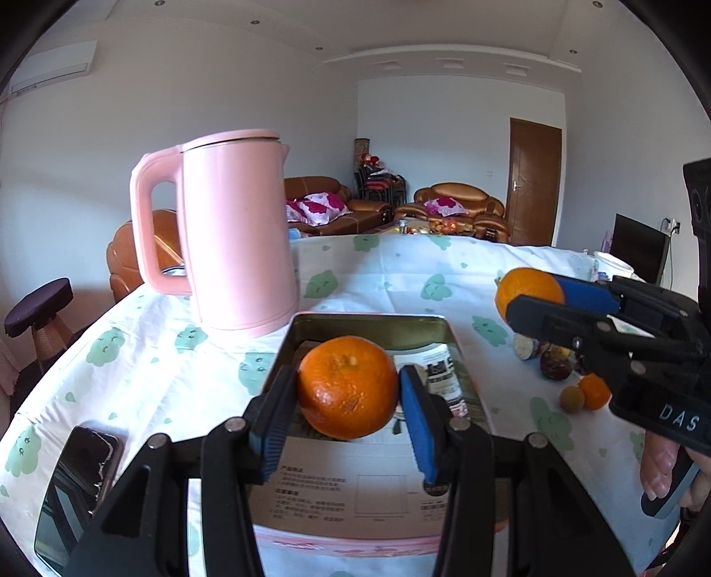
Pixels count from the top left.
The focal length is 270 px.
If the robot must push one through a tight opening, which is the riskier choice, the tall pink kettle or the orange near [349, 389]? The tall pink kettle.
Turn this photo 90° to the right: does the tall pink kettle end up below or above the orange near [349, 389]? Above.
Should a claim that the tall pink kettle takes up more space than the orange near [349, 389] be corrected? No.
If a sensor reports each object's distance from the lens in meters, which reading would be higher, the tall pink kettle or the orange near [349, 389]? The tall pink kettle.
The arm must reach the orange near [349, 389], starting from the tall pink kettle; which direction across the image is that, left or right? Right.
